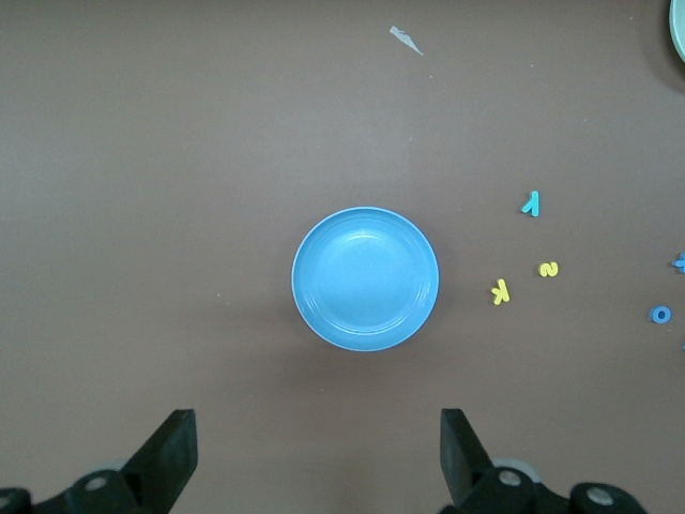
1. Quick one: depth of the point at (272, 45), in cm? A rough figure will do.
55 centimeters.
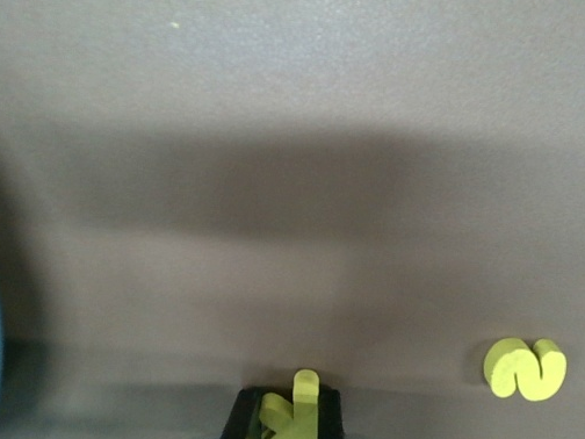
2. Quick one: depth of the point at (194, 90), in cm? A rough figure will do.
13 centimeters.
